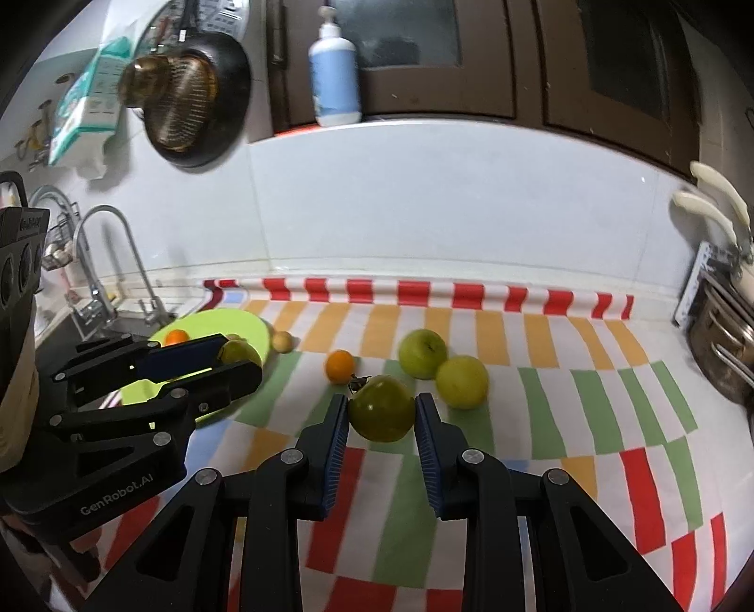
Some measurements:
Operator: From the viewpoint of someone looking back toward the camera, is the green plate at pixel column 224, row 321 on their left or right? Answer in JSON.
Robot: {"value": "right"}
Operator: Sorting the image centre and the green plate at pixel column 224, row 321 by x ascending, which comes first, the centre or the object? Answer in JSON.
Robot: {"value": "the object"}
